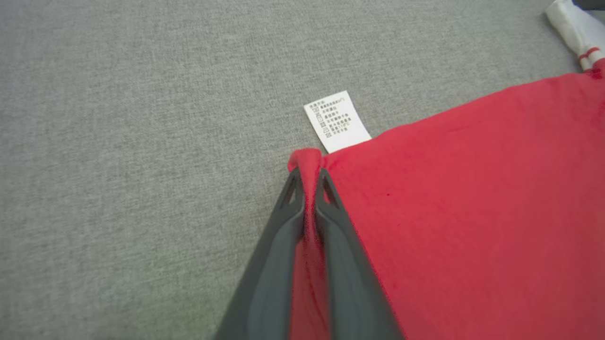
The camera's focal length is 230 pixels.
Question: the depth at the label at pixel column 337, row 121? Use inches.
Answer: About 5 inches.

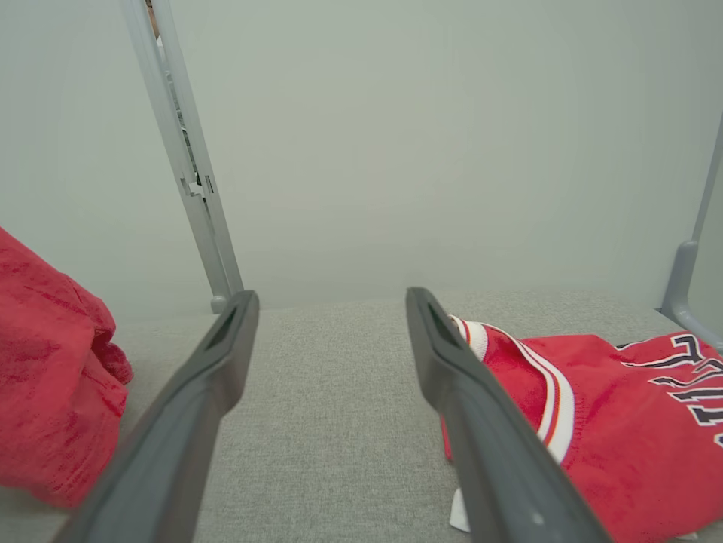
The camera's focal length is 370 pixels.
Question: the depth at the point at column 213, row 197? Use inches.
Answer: About 28 inches.

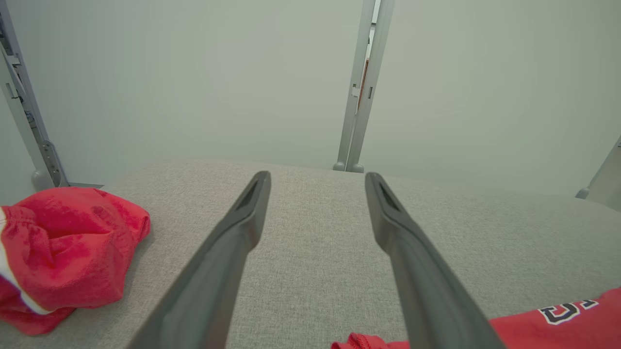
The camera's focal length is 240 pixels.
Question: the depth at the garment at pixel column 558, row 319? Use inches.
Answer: About 8 inches.

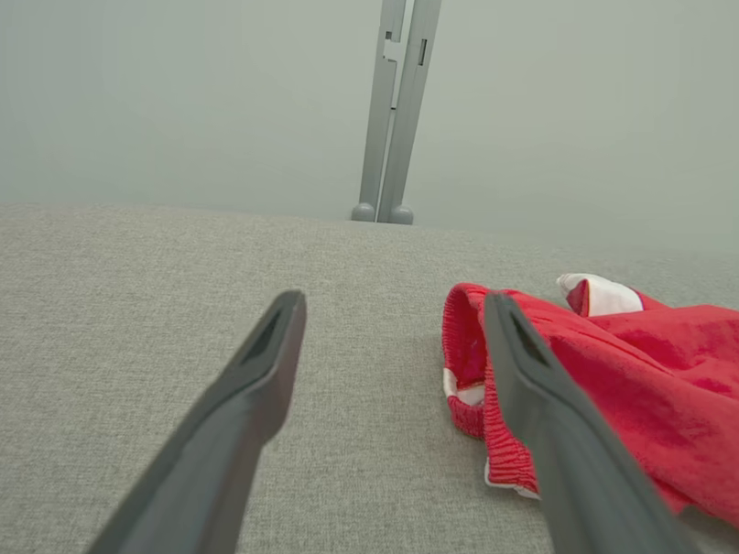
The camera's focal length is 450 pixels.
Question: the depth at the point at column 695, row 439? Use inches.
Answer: About 8 inches.

